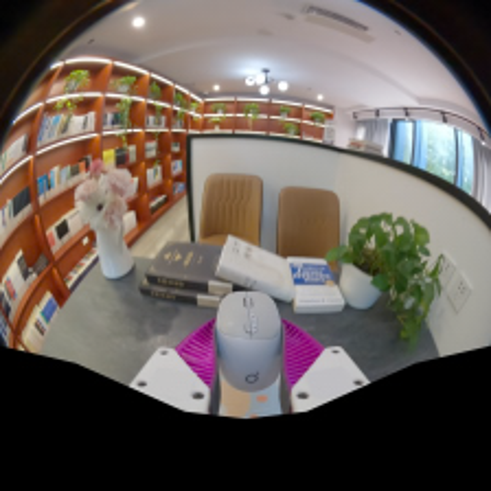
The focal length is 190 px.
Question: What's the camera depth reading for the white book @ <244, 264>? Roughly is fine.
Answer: Roughly 484 millimeters.

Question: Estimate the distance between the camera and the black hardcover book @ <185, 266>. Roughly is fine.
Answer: 495 millimeters from the camera.

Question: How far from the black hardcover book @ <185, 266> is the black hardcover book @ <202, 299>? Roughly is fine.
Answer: Around 103 millimeters.

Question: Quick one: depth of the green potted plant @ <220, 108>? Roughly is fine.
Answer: The depth is 3733 millimeters.

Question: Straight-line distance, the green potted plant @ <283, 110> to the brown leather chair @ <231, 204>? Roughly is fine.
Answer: Looks like 3870 millimeters.

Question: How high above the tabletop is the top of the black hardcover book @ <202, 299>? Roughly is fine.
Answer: It reaches 33 millimeters.

